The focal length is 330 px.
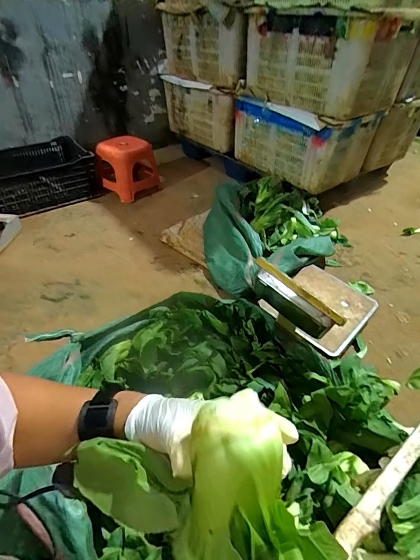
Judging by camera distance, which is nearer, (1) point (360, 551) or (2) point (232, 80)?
(1) point (360, 551)

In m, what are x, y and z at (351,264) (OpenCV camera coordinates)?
(0.614, -0.069, 1.426)

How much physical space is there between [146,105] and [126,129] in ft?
0.67

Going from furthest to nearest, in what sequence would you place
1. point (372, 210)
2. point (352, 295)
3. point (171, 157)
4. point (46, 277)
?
point (171, 157) → point (372, 210) → point (46, 277) → point (352, 295)

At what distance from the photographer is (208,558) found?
0.732ft

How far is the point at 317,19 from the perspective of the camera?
122.3cm

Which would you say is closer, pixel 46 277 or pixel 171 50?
pixel 46 277

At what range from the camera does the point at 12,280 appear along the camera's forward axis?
1298 mm

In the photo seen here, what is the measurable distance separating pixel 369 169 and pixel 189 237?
3.630 feet

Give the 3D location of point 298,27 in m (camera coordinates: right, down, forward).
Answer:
(0.341, -0.978, 1.269)

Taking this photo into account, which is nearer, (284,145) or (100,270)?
(100,270)

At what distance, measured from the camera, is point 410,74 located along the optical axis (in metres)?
1.47

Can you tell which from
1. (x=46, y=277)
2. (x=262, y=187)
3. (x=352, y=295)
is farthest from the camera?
(x=262, y=187)

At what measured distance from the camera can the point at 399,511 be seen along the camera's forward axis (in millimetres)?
493

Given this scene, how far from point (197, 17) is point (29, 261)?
145.0cm

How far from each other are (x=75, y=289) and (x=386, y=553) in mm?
1177

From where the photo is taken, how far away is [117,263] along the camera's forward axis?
137.6 cm

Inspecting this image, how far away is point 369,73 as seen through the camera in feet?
3.99

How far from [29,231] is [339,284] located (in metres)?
1.38

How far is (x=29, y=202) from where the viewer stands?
5.437 ft

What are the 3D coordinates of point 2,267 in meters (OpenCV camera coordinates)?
(-0.858, -0.052, 1.357)

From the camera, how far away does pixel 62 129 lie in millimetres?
1966

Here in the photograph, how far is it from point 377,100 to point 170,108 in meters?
1.38
